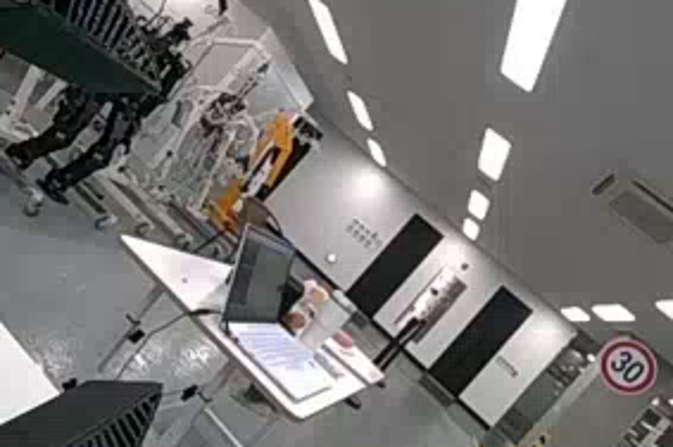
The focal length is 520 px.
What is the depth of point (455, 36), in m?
3.882
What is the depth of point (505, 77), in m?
3.857
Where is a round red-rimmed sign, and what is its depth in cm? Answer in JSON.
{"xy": [626, 360], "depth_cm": 435.0}
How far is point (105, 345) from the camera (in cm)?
226.7
